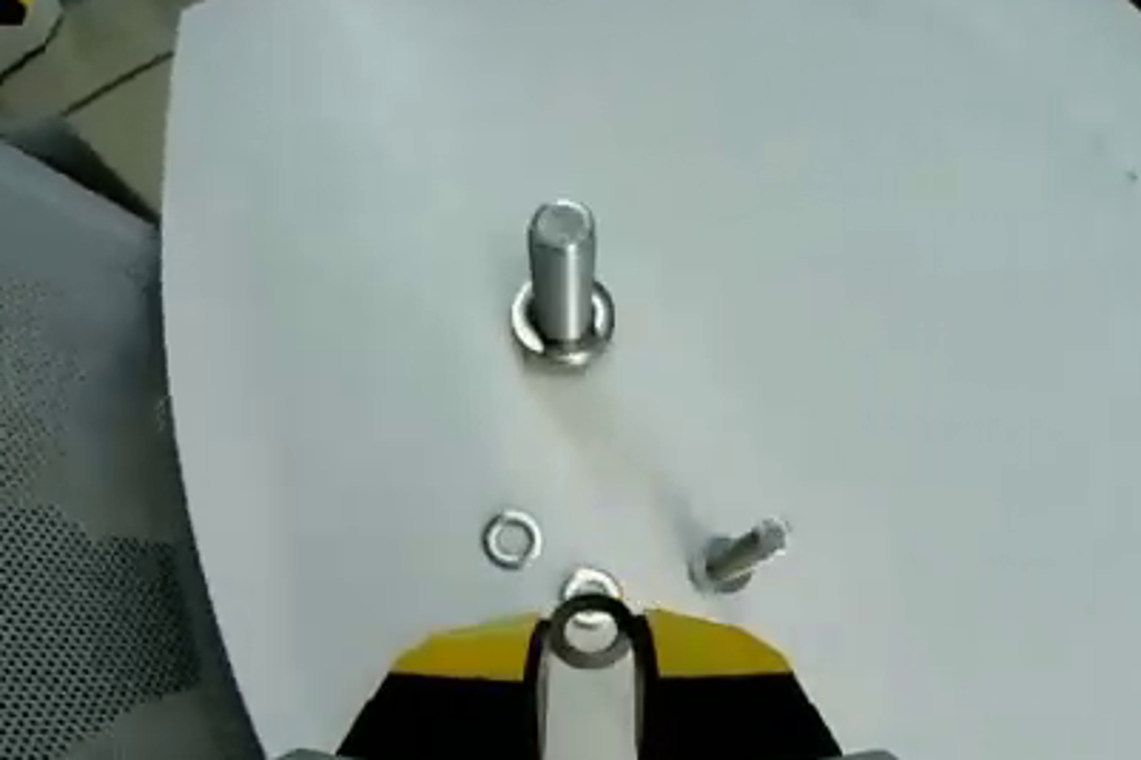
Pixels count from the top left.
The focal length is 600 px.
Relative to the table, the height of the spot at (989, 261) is 0.0 inches.
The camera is 7.7 inches above the table.
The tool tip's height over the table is 2.3 inches.
